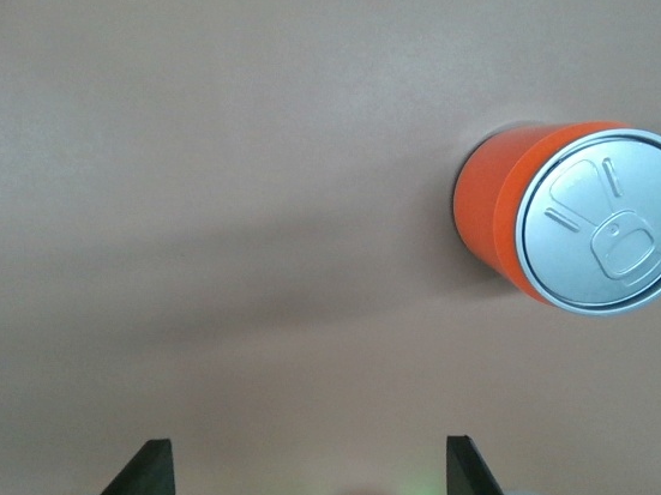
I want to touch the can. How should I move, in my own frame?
Right 0.223 metres, up 0.086 metres, forward 0.244 metres.
